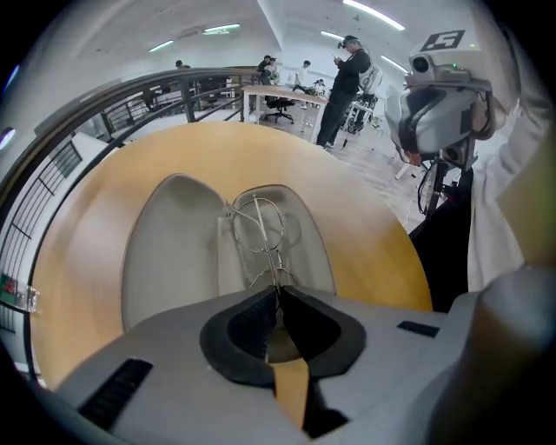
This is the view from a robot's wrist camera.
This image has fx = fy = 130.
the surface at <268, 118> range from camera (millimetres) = 2470
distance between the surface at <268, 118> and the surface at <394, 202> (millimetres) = 2916
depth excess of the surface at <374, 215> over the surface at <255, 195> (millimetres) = 42
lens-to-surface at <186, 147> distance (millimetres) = 245
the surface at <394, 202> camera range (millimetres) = 1485
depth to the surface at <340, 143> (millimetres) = 2115
